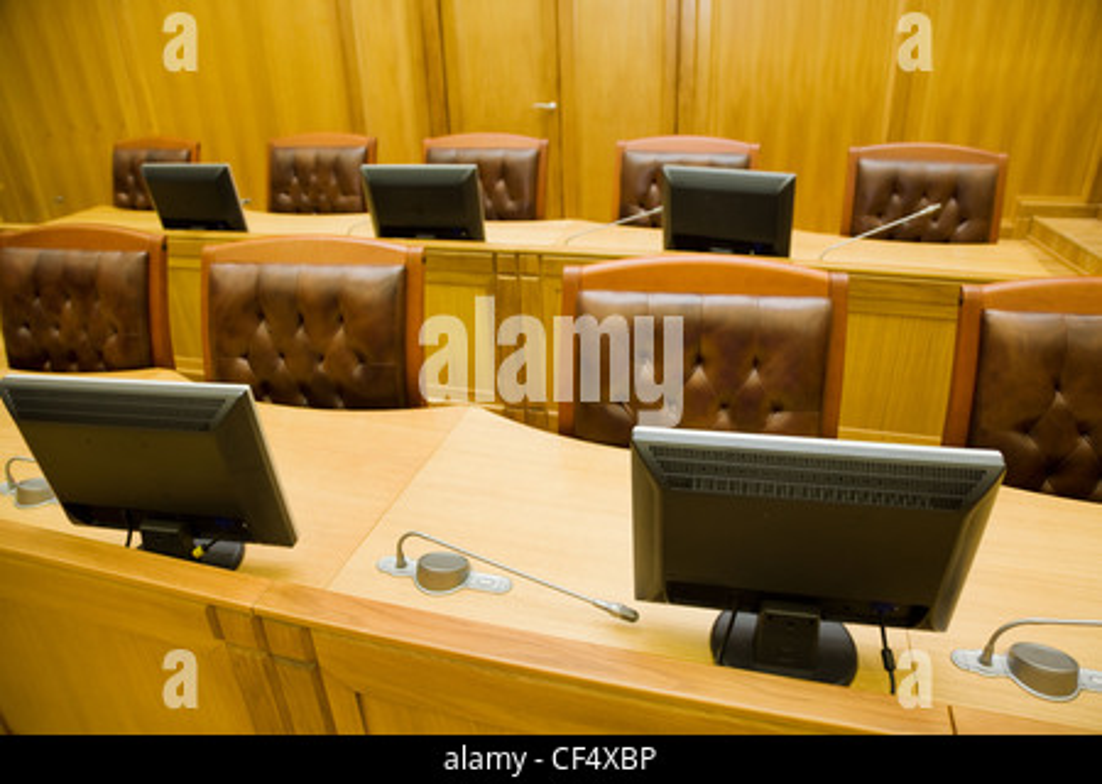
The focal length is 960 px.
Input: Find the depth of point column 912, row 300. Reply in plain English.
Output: Point column 912, row 300 has a depth from the camera of 2.29 m.
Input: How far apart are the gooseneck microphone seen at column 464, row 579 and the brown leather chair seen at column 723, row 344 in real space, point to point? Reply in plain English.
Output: Taking depth into account, the gooseneck microphone seen at column 464, row 579 and the brown leather chair seen at column 723, row 344 are 0.62 m apart.
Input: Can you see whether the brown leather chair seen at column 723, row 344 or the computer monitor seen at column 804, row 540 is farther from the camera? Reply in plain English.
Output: Comparing the computer monitor seen at column 804, row 540 and the brown leather chair seen at column 723, row 344, the more distant object is the brown leather chair.
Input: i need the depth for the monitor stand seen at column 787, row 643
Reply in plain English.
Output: The depth at the monitor stand seen at column 787, row 643 is 1.13 m.
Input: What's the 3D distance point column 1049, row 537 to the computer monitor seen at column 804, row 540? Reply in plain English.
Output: Point column 1049, row 537 and the computer monitor seen at column 804, row 540 are 0.52 m apart.
